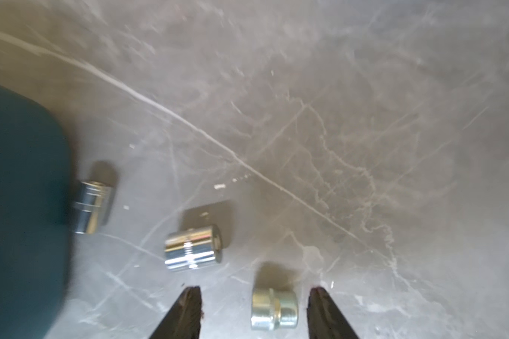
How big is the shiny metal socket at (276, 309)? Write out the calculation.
True size ~ 2.5 cm
Edges: (251, 309), (298, 309)
Apparent size = 298 - 251 = 47 px
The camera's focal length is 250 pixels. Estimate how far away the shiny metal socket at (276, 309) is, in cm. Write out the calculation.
Distance = focal length * true size / apparent size = 250 * 2.5 / 47 = 13.3 cm
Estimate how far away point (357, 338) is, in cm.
7.4
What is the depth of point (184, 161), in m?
0.153
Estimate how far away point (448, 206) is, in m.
0.138
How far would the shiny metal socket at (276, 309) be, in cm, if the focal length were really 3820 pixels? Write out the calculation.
Distance = focal length * true size / apparent size = 3820 * 2.5 / 47 = 203.2 cm
